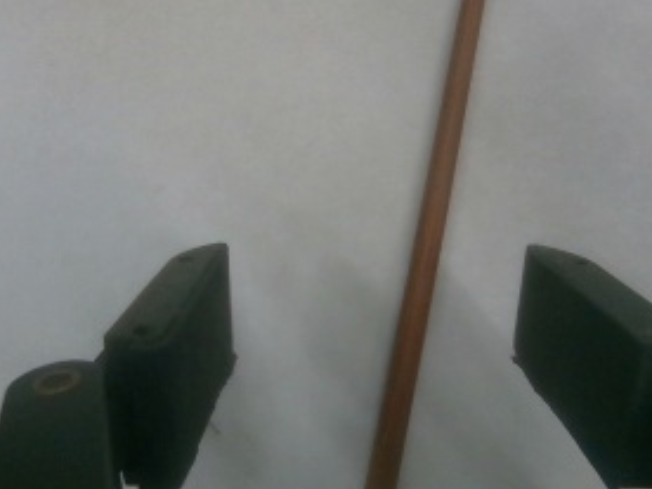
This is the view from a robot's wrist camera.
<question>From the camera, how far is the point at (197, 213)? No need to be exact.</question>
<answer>It's roughly 13 cm from the lens.</answer>
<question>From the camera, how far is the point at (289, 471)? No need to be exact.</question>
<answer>It's roughly 13 cm from the lens.</answer>
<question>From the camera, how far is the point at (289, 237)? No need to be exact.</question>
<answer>It's roughly 13 cm from the lens.</answer>
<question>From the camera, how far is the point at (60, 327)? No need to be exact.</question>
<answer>It's roughly 13 cm from the lens.</answer>
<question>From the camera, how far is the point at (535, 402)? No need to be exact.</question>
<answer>It's roughly 13 cm from the lens.</answer>
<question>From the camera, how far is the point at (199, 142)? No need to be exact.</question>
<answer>It's roughly 14 cm from the lens.</answer>
